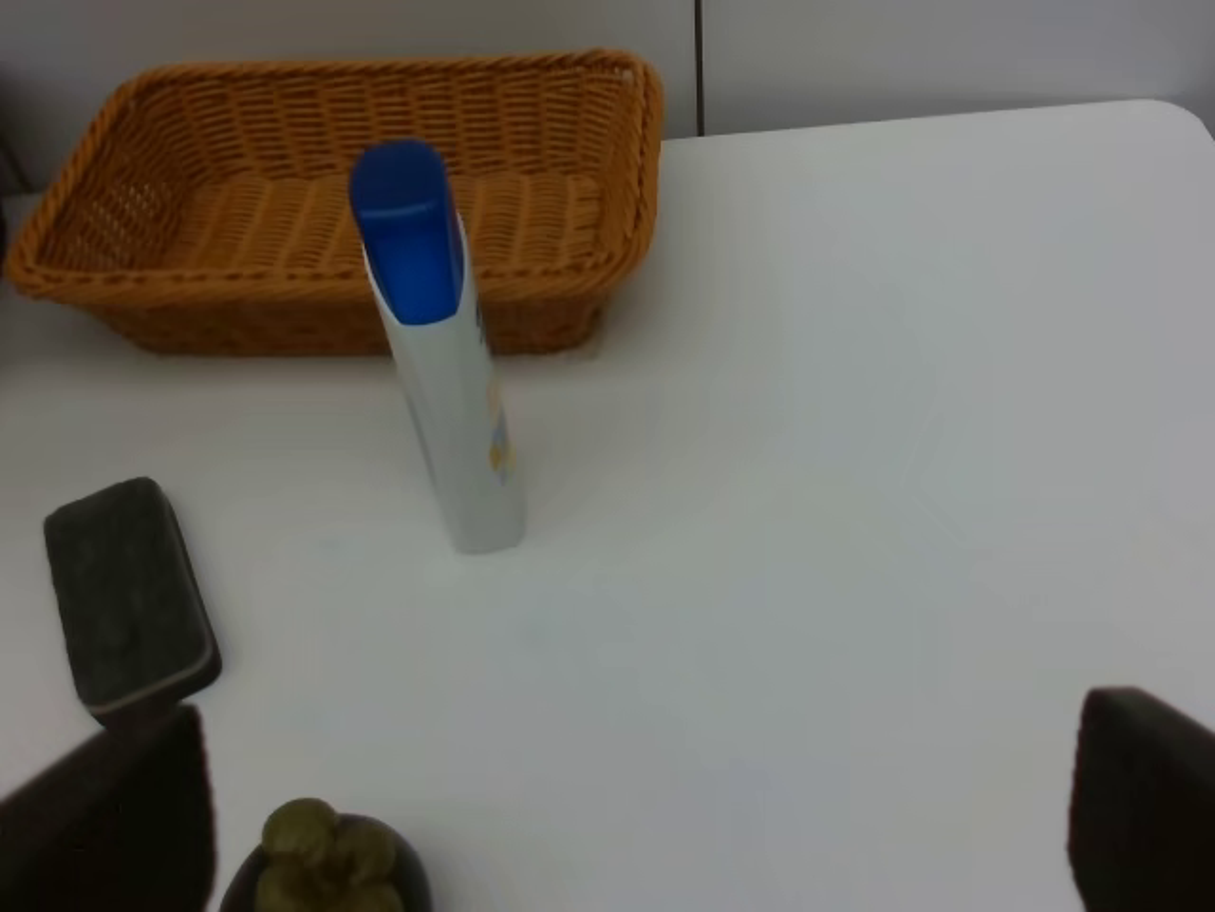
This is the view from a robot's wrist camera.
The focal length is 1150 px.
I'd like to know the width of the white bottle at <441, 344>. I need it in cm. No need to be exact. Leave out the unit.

3

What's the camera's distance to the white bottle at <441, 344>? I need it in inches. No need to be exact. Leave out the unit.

15

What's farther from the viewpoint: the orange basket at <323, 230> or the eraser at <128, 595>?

orange basket

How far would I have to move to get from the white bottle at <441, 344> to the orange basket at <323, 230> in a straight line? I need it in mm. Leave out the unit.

274

